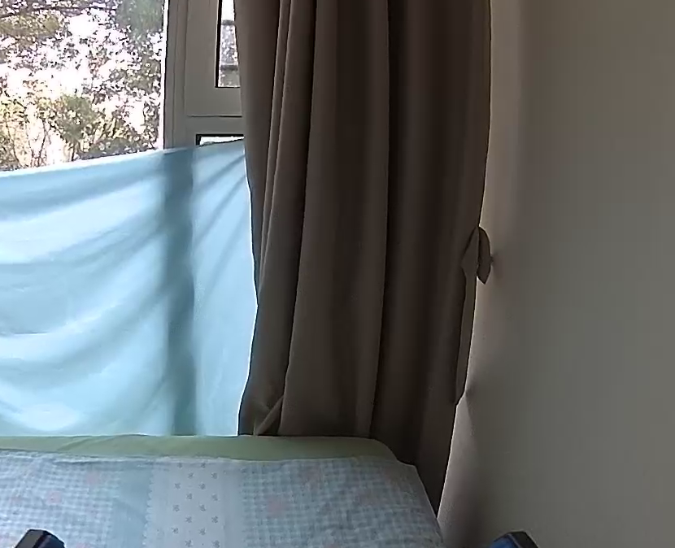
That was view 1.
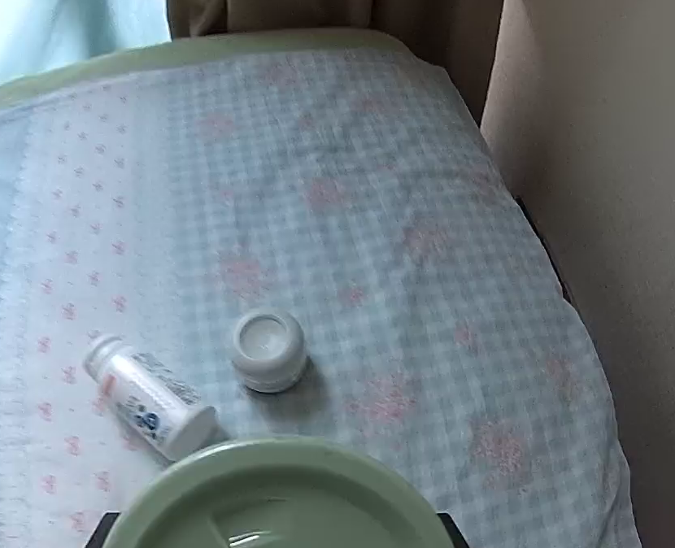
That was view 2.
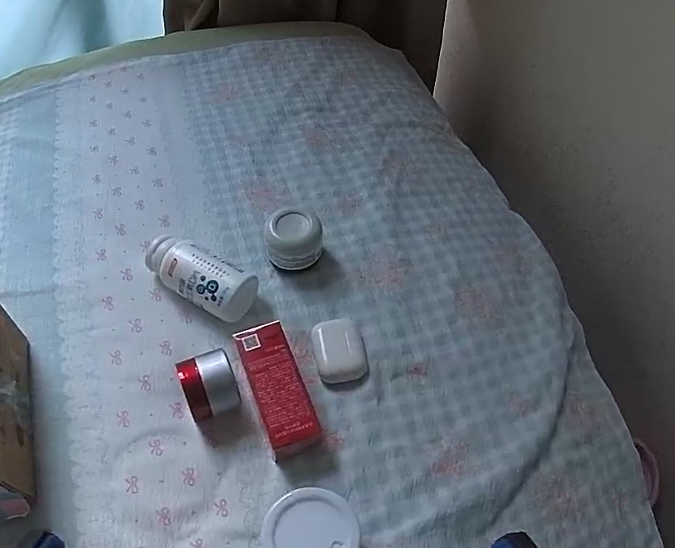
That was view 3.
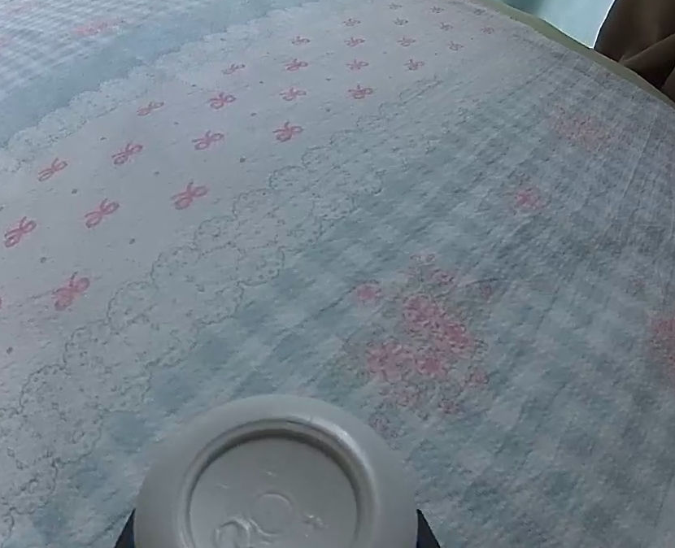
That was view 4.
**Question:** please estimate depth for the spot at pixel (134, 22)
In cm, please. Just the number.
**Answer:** 33.6

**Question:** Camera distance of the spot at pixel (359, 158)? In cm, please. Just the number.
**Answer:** 22.3

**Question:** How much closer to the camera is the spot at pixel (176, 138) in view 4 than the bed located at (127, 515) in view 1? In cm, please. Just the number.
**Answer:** 52.8

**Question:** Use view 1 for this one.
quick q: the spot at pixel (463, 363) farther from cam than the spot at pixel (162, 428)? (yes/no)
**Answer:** No.

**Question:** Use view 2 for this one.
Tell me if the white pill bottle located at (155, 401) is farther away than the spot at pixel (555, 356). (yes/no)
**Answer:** No.

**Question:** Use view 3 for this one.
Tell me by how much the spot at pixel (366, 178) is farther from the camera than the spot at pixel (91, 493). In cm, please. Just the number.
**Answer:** 22.5

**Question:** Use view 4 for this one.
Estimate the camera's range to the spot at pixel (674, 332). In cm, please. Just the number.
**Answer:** 17.9

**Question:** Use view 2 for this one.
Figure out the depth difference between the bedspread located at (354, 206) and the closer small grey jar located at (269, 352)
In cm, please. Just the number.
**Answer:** 13.4

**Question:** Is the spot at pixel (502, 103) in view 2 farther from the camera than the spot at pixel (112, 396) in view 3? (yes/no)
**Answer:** Yes.

